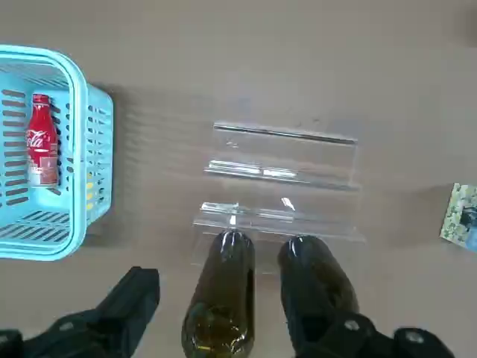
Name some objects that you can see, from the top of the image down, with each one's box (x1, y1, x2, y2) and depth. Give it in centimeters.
- light blue plastic basket: [0, 45, 113, 260]; 55.1 cm
- red Coca-Cola bottle: [26, 94, 58, 188]; 56.3 cm
- clear plastic stand: [193, 122, 365, 272]; 60.9 cm
- floral patterned box: [440, 183, 477, 251]; 57.3 cm
- brown glass bottle: [181, 230, 254, 358]; 26.7 cm

